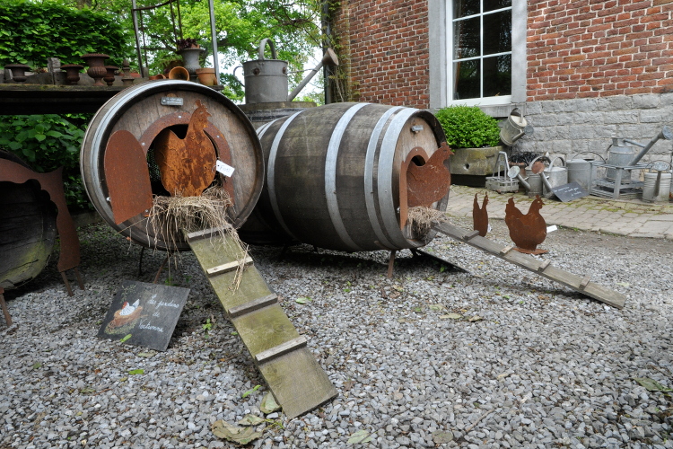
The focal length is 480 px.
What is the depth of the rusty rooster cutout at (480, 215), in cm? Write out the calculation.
Endpoints: (485, 195), (485, 236)
Physical size ≈ 29.8 cm
Apparent size = 236 − 195 = 41 px
Depth = focal length × physical size ÷ apparent size = 480 × 29.8 ÷ 41 = 348.9 cm
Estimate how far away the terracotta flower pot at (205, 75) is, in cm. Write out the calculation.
Endpoints: (196, 70), (217, 85)
Physical size ≈ 22.8 cm
Apparent size = √((217 − 196)² + (85 − 70)²) = 26 px
Depth = focal length × physical size ÷ apparent size = 480 × 22.8 ÷ 26 = 420.9 cm
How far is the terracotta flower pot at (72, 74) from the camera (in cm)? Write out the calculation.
Endpoints: (60, 67), (83, 67)
Physical size ≈ 16.8 cm
Apparent size = 83 − 60 = 23 px
Depth = focal length × physical size ÷ apparent size = 480 × 16.8 ÷ 23 = 350.6 cm
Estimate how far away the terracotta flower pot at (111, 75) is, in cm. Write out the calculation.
Endpoints: (112, 65), (109, 86)
Physical size ≈ 15.6 cm
Apparent size = √((112 − 109)² + (86 − 65)²) = 21 px
Depth = focal length × physical size ÷ apparent size = 480 × 15.6 ÷ 21 = 356.6 cm
